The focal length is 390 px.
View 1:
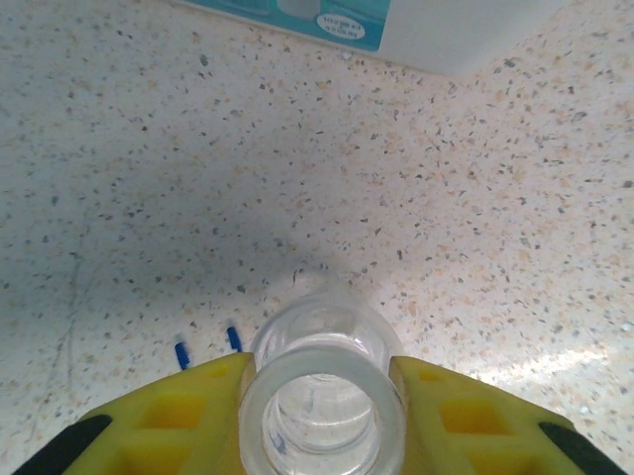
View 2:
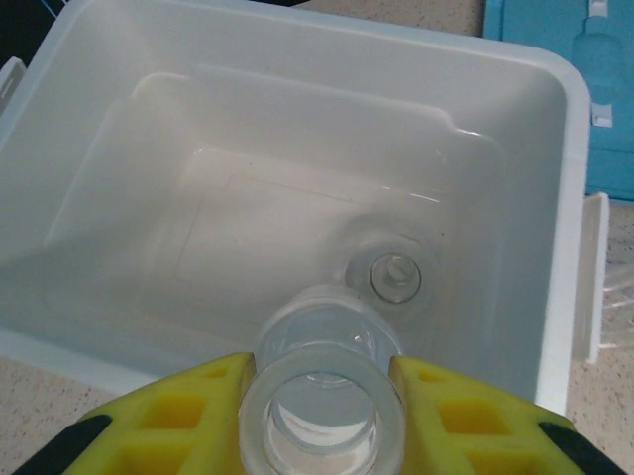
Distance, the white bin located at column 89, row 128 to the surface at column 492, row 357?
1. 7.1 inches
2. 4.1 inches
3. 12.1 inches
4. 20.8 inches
3. 12.1 inches
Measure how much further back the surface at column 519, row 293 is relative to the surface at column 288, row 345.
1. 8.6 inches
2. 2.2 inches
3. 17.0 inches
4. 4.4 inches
4. 4.4 inches
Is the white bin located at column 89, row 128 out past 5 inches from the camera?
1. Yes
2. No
1. Yes
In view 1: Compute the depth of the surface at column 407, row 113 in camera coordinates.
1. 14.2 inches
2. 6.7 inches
2. 6.7 inches
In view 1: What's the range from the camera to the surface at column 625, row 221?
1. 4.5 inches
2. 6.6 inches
2. 6.6 inches
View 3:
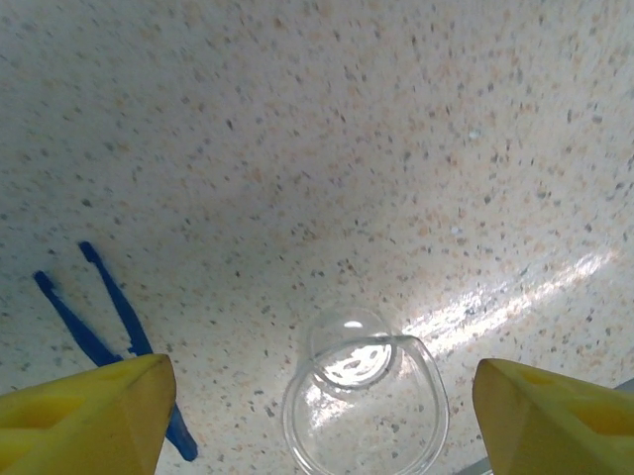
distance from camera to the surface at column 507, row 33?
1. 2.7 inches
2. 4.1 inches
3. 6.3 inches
3. 6.3 inches
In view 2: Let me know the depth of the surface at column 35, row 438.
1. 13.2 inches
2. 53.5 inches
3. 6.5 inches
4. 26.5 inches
1. 13.2 inches
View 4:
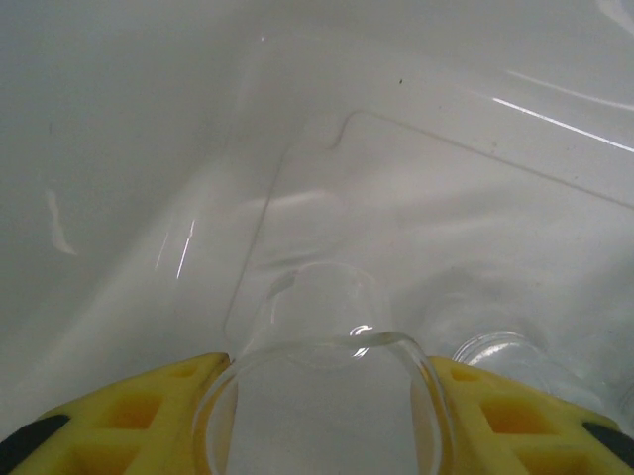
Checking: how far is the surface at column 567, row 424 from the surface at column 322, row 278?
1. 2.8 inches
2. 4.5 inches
2. 4.5 inches
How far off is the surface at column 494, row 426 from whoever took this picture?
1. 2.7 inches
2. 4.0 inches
1. 2.7 inches
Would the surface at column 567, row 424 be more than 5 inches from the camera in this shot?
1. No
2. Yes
1. No
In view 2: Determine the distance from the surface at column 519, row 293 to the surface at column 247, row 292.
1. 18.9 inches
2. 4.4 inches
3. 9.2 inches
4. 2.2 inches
3. 9.2 inches
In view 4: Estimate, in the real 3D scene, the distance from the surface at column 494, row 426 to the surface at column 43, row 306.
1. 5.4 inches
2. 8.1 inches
2. 8.1 inches
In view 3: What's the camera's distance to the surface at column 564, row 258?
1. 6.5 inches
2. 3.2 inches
1. 6.5 inches
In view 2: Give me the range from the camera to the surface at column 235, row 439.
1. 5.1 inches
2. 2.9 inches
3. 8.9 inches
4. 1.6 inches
2. 2.9 inches
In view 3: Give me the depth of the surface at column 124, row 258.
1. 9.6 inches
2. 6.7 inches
2. 6.7 inches
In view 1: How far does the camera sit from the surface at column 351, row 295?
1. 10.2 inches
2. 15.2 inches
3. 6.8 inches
3. 6.8 inches
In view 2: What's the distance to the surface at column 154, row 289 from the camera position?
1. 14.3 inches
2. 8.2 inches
1. 14.3 inches
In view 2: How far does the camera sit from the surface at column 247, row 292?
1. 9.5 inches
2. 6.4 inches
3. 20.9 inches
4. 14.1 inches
4. 14.1 inches
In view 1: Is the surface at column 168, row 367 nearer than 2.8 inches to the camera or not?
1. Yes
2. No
2. No
